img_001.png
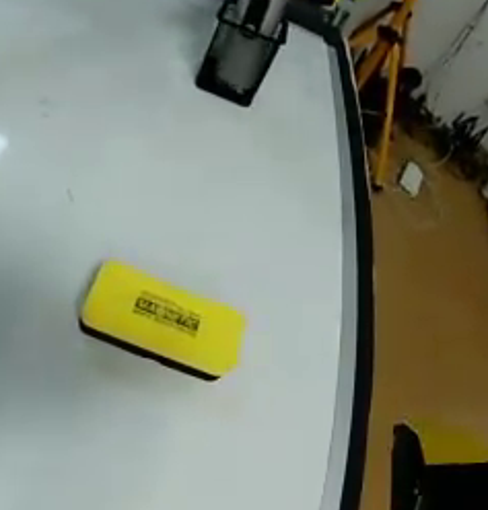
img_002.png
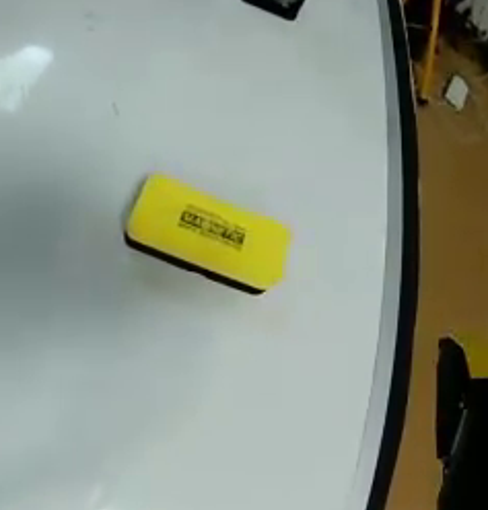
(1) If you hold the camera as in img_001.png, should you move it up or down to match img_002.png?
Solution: down
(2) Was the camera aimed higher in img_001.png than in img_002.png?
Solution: yes
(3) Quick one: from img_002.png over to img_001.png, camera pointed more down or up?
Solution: up
